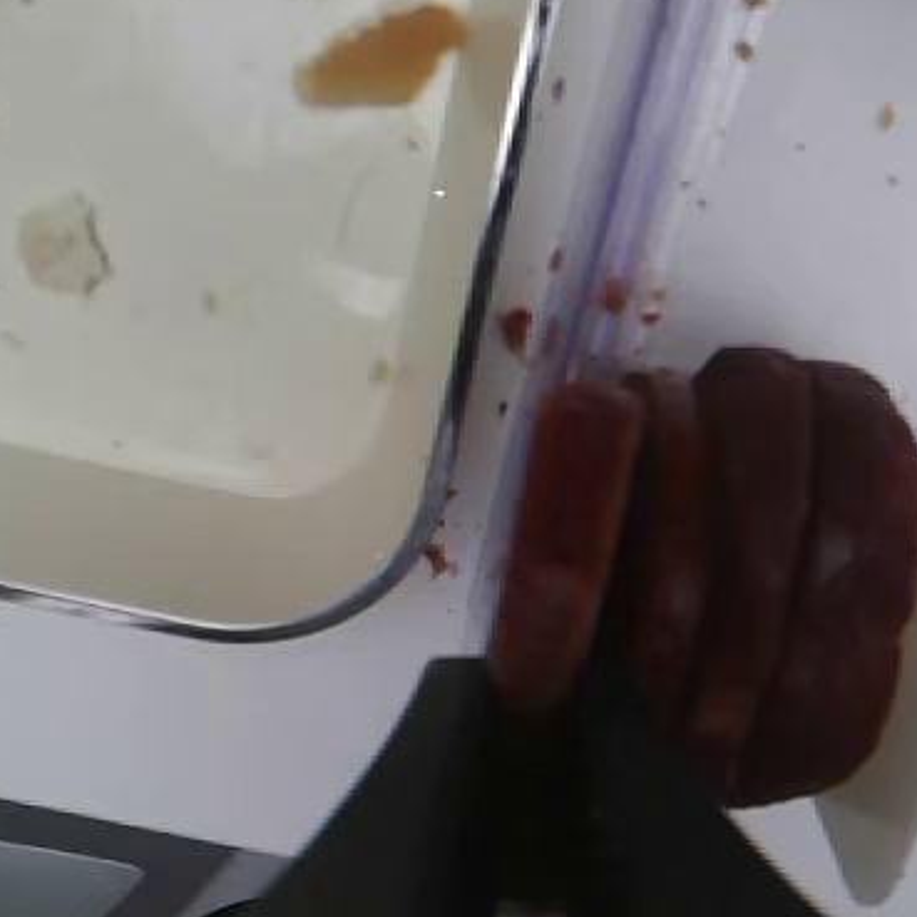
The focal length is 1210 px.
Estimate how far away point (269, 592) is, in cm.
17.2
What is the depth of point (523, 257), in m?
0.173
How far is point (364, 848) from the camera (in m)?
0.084
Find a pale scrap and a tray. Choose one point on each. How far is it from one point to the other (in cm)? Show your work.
Pale scrap: pixel (63, 247), depth ≈ 17.1 cm
Tray: pixel (105, 383), depth ≈ 18.0 cm
Offset across the image ≈ 1.9 cm
Depth offset = 18.0 - 17.1 = 0.9 cm
Straight-line distance = sqrt(offset across the image^2 + depth offset^2) = sqrt(1.9^2 + 0.9^2) = 2.1 cm
